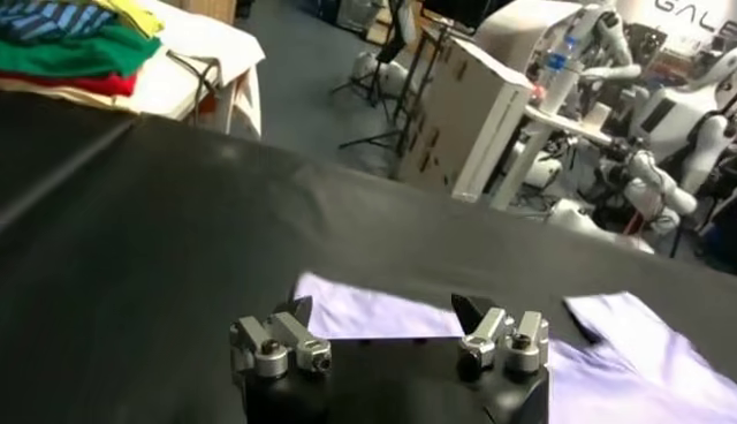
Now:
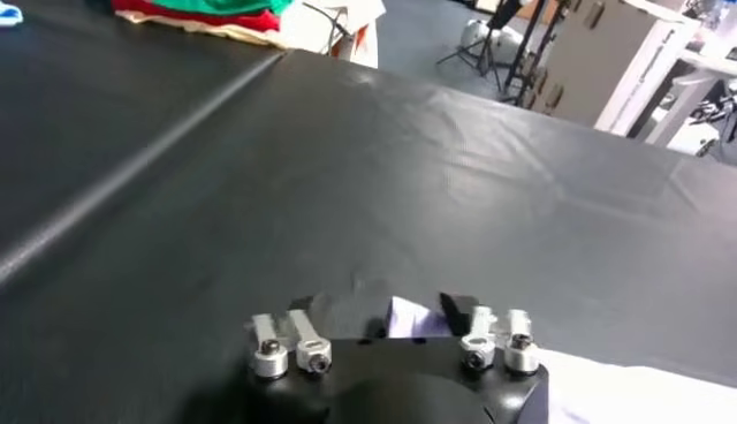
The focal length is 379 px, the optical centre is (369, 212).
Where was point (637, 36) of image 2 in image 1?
[491, 93]
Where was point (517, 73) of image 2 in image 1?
[403, 106]
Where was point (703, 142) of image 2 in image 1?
[551, 171]
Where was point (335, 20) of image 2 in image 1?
[203, 75]
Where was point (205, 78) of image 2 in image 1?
[23, 162]
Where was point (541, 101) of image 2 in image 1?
[422, 141]
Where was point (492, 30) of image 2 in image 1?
[380, 64]
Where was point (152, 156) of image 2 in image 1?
out of view
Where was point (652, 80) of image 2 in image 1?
[505, 130]
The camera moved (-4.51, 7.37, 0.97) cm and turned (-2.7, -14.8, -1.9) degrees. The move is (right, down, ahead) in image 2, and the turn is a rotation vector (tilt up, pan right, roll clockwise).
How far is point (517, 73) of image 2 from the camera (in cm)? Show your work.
Match in image 1: (403, 106)
Lens distortion: small
With the camera's turn undone = (403, 106) rotated by (2.7, 14.8, 1.9) degrees = (512, 82)
Disparity in y = 82 - 73 = 9 px, too small to triangulate
Depth by eye: about 310.8 cm
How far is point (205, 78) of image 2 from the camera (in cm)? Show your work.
Match in image 1: (23, 162)
Lens distortion: small
With the camera's turn undone = (23, 162) rotated by (2.7, 14.8, 1.9) degrees = (171, 145)
Disparity in y = 145 - 78 = 67 px
Pixels from centre = 145 - 212 = -67 px
Depth = (focal length * move down - pixels from centre * move ahead) / disparity = (379 * 7.37 - (-67) * 0.97) / 67 = (2793.23 - (-64.99)) / 67 = 2858.22 / 67 = 42.7 cm
